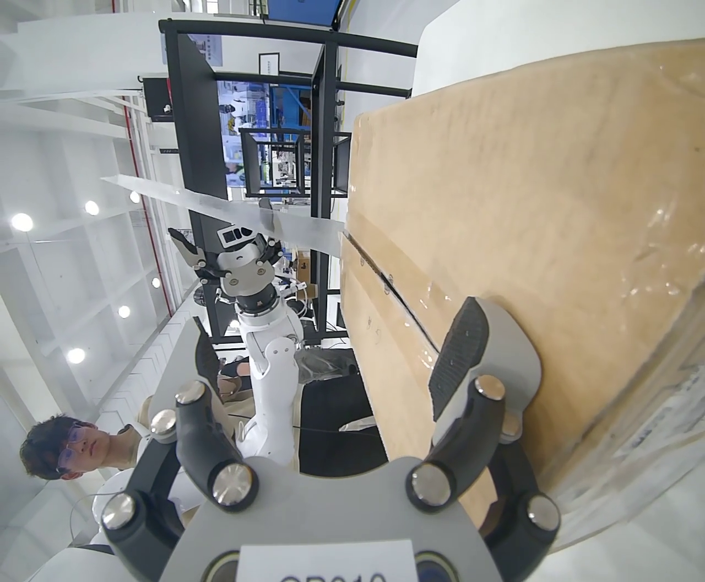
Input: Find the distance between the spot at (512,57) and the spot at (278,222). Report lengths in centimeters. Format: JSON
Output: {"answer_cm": 32.1}
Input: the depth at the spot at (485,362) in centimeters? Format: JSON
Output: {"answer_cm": 7.7}
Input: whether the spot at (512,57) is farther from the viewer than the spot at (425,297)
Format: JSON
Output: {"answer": true}
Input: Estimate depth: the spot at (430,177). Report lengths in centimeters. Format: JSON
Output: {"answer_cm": 14.4}
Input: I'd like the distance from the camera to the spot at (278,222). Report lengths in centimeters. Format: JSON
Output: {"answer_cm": 33.7}
